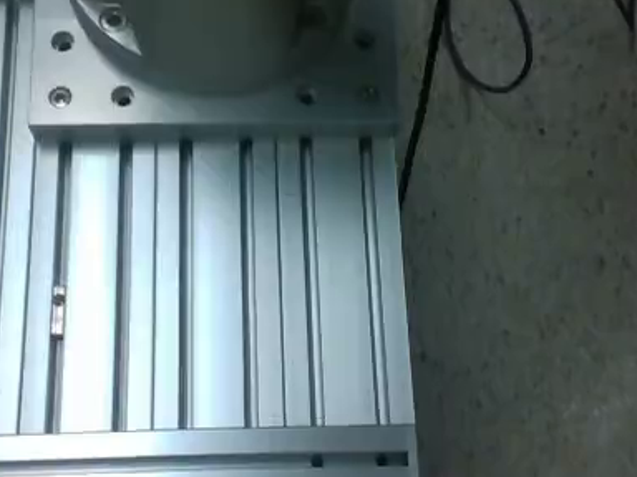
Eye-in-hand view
I want to know how far the surface at (460,380) is from the camera. Measure in m. Reply in plain English. It's roughly 1.296m from the lens.
Compute the norm of the vector from the surface at (257,70) to the surface at (19,118). Measure in m. Reply in plain English. They're about 0.126m apart.
Distance between the surface at (88,317) and the surface at (337,287) please
Measure in m. Reply in plain English. My estimate is 0.118m.
Is the surface at (19,118) in excess of 0.75m from the lens? No
If I'm looking through this camera, how far away is the surface at (337,287) (m)? Reply in plain English. Close to 0.485m.
Is the surface at (257,70) less than 0.4m away from where the picture was taken? No
